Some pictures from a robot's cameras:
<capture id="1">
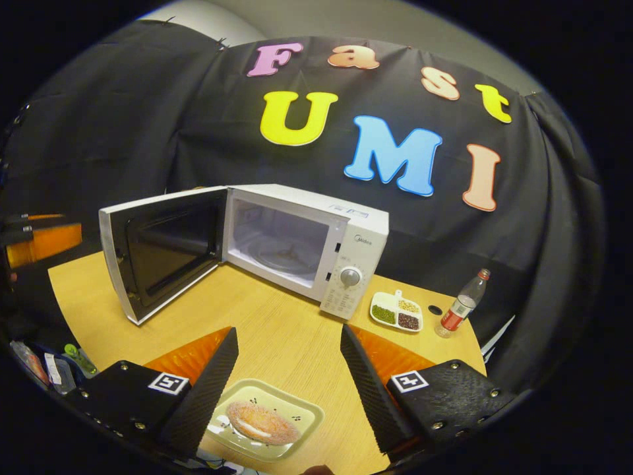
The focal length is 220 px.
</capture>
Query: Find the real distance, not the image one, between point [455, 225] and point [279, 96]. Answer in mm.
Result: approx. 931 mm
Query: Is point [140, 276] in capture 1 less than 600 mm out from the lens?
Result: yes
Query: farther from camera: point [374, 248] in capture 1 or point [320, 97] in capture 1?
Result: point [320, 97] in capture 1
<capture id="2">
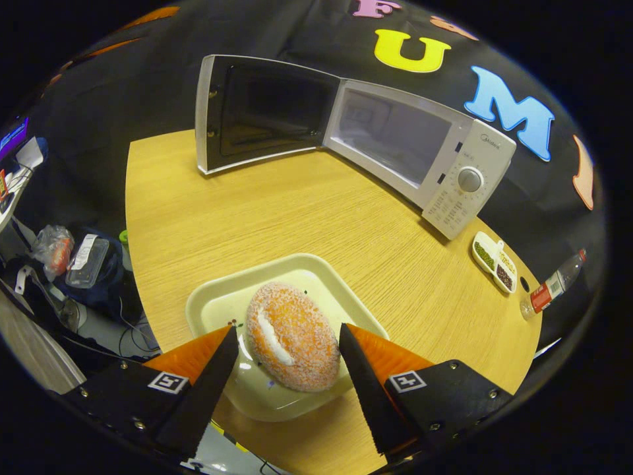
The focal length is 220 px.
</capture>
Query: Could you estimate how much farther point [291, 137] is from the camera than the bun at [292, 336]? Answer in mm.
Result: approx. 257 mm
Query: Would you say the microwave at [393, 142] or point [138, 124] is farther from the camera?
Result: point [138, 124]
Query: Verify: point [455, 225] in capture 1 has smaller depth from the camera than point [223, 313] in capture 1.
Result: no
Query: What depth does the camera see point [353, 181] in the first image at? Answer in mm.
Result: approx. 751 mm
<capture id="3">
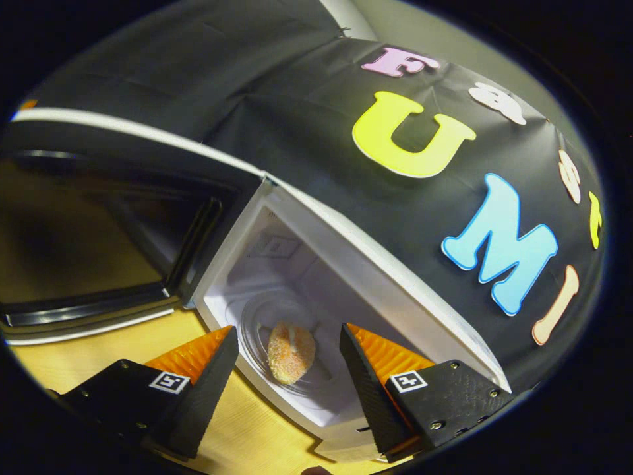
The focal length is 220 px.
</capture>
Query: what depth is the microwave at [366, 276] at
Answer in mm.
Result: approx. 158 mm
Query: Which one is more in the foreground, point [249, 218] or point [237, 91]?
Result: point [249, 218]
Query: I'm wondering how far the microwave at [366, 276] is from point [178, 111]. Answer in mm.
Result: approx. 1032 mm
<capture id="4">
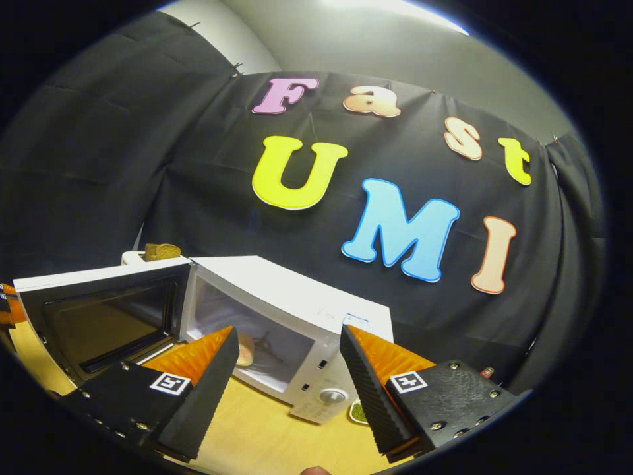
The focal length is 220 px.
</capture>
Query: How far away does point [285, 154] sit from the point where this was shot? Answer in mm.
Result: approx. 735 mm
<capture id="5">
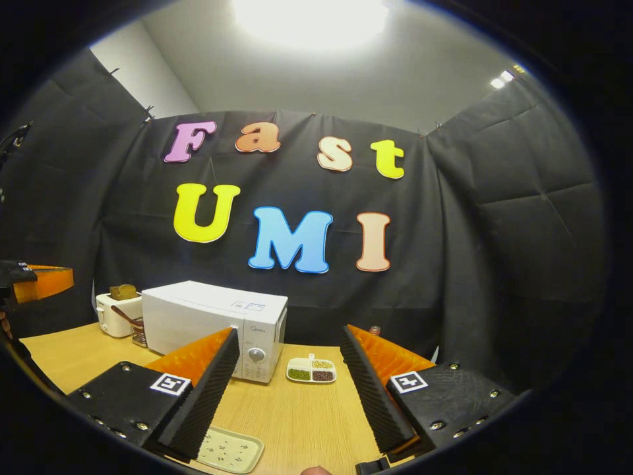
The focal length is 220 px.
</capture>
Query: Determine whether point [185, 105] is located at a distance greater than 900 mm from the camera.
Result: yes
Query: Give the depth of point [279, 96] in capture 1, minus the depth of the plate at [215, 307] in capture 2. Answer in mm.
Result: 547 mm
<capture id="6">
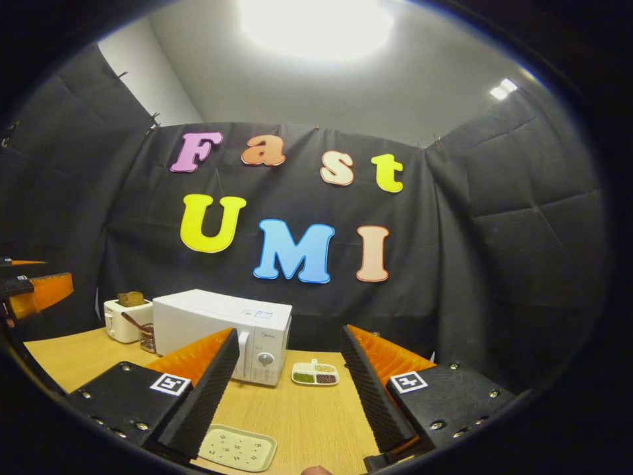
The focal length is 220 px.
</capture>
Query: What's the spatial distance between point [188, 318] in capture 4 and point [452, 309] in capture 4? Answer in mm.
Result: approx. 747 mm
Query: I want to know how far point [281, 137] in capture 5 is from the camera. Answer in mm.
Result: approx. 987 mm
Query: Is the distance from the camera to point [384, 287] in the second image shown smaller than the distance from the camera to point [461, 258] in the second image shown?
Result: yes
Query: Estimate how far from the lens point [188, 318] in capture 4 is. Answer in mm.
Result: approx. 361 mm
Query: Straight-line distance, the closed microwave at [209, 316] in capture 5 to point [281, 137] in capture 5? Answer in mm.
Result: approx. 1002 mm
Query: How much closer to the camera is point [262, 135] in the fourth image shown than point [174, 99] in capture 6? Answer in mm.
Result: 683 mm
